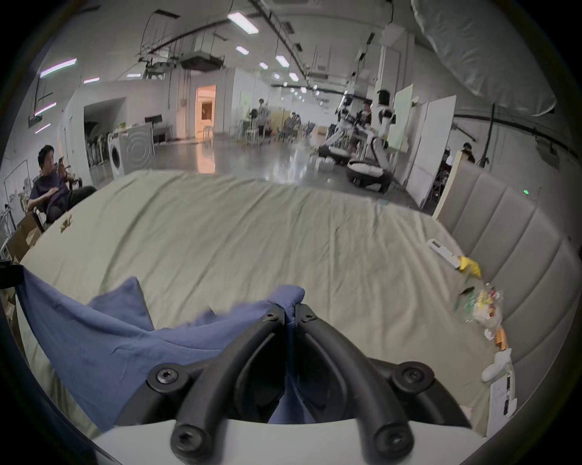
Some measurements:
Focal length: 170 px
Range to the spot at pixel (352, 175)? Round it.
approx. 2.49 m

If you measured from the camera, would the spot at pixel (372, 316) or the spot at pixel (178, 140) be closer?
the spot at pixel (372, 316)

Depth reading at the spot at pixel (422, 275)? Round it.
approx. 0.38 m

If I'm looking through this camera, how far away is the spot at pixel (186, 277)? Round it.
approx. 0.31 m

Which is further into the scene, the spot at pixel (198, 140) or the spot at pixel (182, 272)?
the spot at pixel (198, 140)

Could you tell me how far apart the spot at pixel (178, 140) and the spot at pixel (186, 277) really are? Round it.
approx. 7.66 m

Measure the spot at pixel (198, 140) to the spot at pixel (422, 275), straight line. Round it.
approx. 7.28 m

